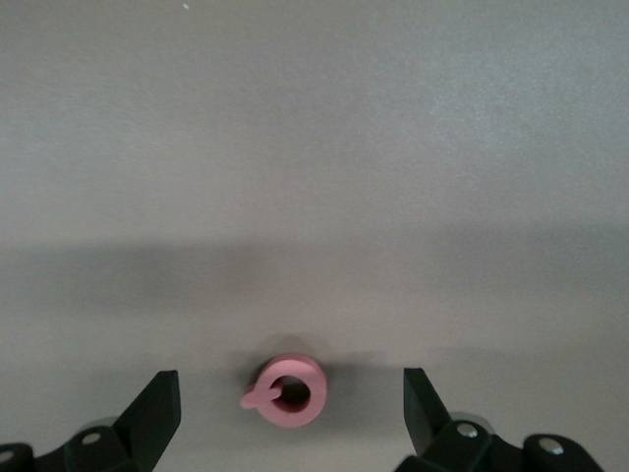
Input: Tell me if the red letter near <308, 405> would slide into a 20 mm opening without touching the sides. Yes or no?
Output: no
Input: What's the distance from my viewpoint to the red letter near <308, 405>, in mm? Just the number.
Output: 173
